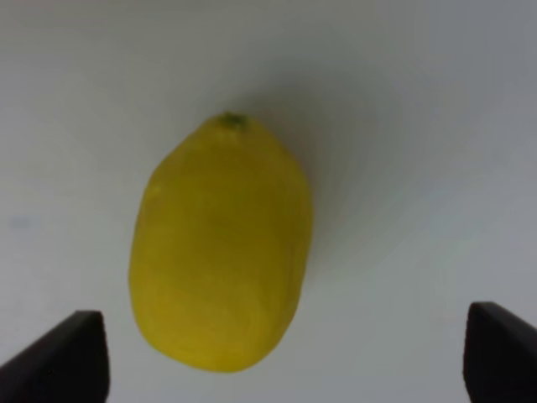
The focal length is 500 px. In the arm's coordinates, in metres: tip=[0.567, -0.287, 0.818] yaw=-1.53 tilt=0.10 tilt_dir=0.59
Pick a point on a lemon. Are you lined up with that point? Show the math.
Lemon: pixel (220, 248)
Going straight down, the gripper lands at: (287, 276)
Offset right in the image ~ -0.020 m
Offset up in the image ~ 0.010 m
Image right, in the arm's axes = (cos(yaw), sin(yaw)) = (cos(-1.53), sin(-1.53)) = (0.041, -0.999)
Image up, in the arm's axes = (-sin(yaw), cos(yaw)) = (0.999, 0.041)
Move = offset right * image right + offset up * image up = -0.020 * (0.041, -0.999) + 0.010 * (0.999, 0.041) = (0.009, 0.020) m
Target = tip + move = (0.567, -0.287) + (0.009, 0.020) = (0.576, -0.267) m
Length of the move = sqrt(0.009**2 + 0.020**2) = 0.022 m
Lined up (within 0.02 m)? 0.022 >= 0.02, so no
